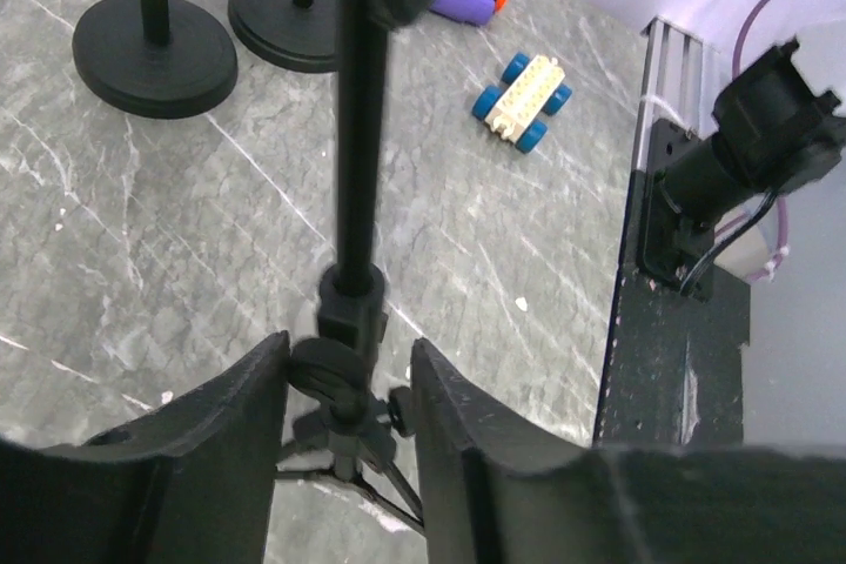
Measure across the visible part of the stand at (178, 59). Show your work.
Real size ≈ 10.6 cm
Opposite edges: (74, 59), (235, 59)
Size in the image = 235 - 74 = 161 px
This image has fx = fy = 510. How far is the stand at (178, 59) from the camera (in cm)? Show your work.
Distance from the camera = focal length * real size / size in the image = 510 * 10.6 / 161 = 33.6 cm
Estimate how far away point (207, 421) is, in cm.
8.3
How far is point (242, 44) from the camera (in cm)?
40.0
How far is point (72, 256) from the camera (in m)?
0.290
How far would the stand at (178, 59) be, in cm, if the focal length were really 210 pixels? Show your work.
Distance from the camera = focal length * real size / size in the image = 210 * 10.6 / 161 = 13.8 cm
